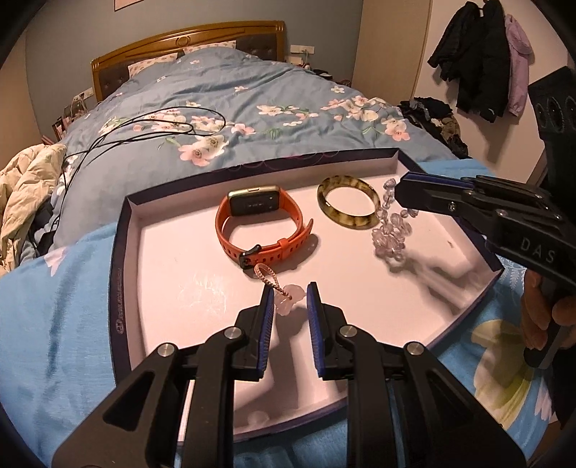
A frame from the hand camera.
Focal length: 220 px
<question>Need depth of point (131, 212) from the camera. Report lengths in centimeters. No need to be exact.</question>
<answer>16 centimeters</answer>
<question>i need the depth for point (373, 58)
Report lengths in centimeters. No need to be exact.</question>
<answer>159 centimeters</answer>
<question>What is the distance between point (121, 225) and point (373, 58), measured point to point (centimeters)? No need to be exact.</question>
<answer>249 centimeters</answer>
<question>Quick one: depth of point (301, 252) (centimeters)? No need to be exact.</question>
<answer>17 centimeters</answer>
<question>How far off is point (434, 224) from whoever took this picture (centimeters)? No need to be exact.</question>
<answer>20 centimeters</answer>
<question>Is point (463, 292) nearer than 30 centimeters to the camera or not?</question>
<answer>Yes</answer>
